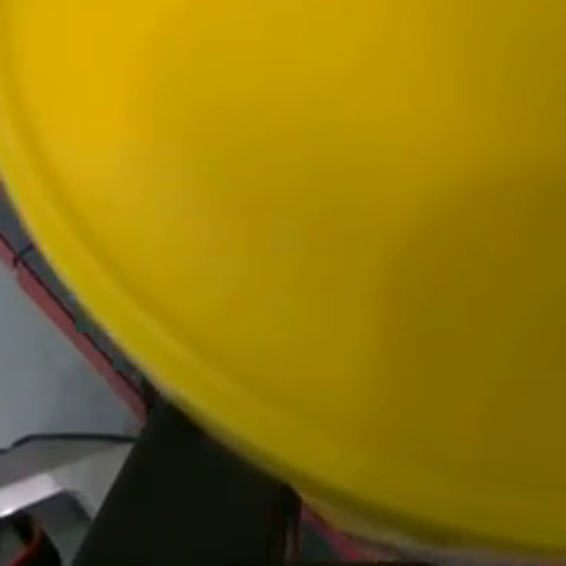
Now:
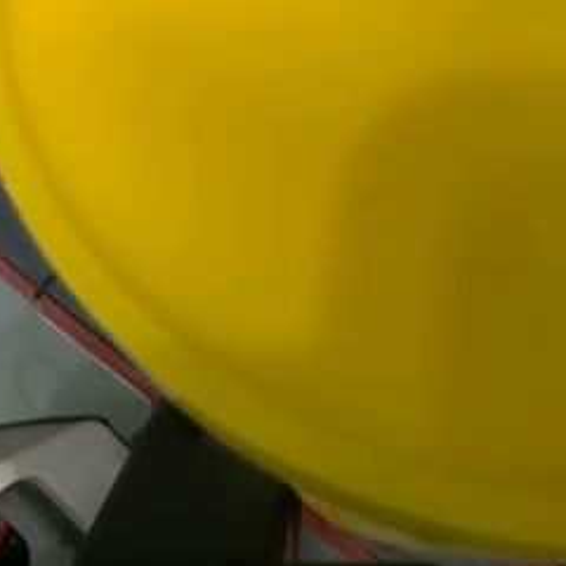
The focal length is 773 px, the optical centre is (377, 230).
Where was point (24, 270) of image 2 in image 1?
[4, 234]
